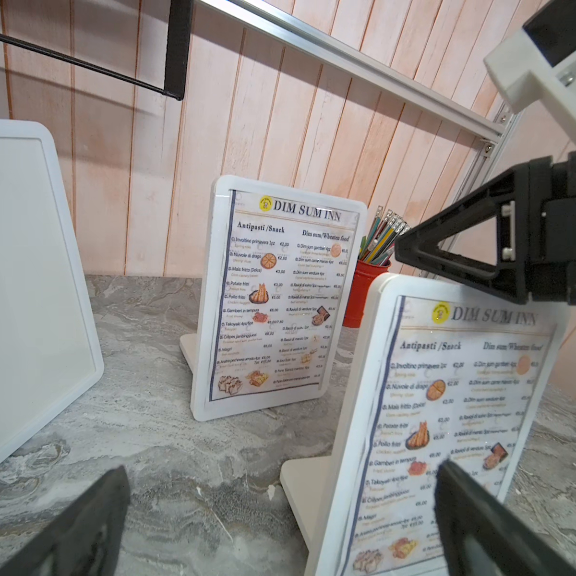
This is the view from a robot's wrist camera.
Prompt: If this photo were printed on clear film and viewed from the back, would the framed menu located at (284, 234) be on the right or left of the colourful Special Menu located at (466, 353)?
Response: Right

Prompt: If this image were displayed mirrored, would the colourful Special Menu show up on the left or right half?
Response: Left

